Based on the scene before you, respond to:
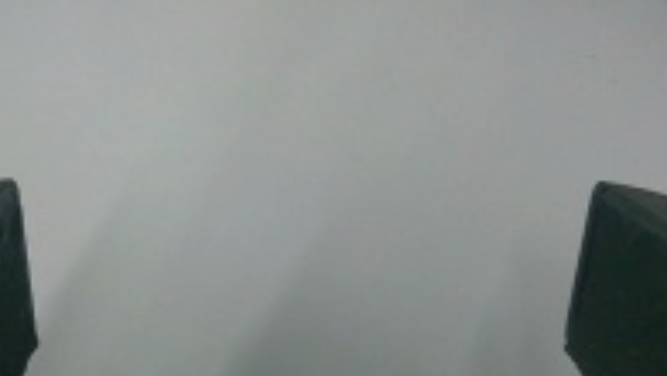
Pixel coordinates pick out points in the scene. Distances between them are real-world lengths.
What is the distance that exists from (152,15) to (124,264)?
66 millimetres

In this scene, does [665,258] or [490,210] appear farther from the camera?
[490,210]

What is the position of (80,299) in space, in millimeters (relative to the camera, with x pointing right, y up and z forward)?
(-48, -21, 135)

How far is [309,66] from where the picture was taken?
159 mm

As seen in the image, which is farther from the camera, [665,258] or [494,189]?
[494,189]

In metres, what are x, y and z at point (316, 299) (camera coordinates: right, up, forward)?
(-0.003, -0.020, 0.129)

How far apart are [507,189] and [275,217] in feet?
0.138

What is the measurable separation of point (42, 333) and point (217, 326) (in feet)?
0.110

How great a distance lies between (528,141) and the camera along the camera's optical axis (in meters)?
0.142

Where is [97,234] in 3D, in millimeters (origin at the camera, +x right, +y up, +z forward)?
(-47, -9, 142)

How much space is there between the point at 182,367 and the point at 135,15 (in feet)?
0.295

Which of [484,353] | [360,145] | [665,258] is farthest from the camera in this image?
[360,145]

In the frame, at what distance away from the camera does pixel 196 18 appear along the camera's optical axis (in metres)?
0.171

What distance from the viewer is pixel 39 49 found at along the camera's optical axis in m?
0.173

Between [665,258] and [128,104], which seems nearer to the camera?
[665,258]

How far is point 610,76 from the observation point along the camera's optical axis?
148mm

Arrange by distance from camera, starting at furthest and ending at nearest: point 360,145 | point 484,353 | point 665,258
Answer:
point 360,145 > point 484,353 > point 665,258

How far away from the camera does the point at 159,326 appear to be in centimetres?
13.0

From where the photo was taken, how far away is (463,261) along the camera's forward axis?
0.130m

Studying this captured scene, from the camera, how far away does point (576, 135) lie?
14.2cm

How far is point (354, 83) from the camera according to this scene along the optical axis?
15.5cm

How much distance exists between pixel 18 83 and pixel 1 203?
0.089 metres
